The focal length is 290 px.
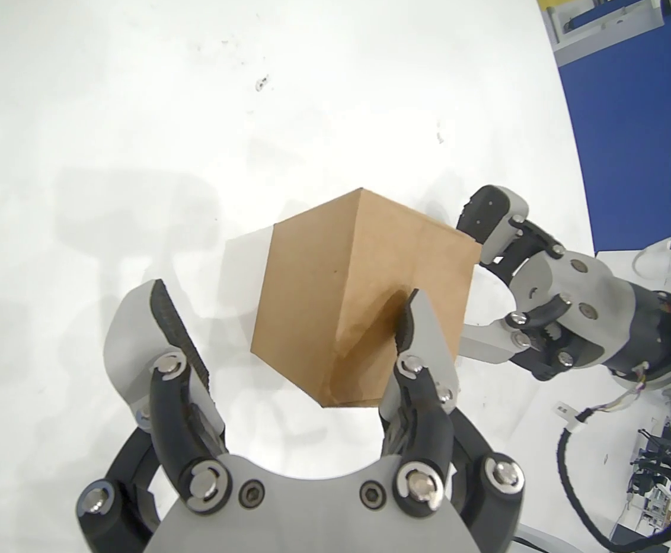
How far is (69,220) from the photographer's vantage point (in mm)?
116

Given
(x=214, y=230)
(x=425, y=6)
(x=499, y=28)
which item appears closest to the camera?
(x=214, y=230)

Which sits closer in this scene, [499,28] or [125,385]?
[125,385]

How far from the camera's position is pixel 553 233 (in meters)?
0.39

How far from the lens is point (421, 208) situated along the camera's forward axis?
0.812ft

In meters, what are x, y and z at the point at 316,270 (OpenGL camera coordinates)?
(-0.008, 0.003, -0.125)

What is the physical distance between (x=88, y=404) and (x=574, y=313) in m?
0.26

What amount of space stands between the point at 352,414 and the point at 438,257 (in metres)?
0.14

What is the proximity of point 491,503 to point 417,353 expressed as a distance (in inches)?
1.73

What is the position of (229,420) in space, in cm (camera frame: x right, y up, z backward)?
(-6.2, -8.5, -15.7)

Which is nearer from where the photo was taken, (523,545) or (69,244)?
(69,244)

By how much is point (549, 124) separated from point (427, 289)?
15.48 inches

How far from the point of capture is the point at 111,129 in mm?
126

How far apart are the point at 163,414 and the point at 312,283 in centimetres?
7.6

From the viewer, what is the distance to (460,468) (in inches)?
3.04

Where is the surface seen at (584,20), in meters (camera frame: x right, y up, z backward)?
(1.861, 1.919, -2.096)

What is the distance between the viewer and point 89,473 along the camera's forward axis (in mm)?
116

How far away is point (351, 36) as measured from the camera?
20.5 cm

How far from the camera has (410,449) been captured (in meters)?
0.07

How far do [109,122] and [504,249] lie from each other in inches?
10.16

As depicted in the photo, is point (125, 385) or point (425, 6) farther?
point (425, 6)

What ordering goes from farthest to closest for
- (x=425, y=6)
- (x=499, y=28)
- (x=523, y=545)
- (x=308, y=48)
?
(x=523, y=545)
(x=499, y=28)
(x=425, y=6)
(x=308, y=48)

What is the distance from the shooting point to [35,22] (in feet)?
0.35
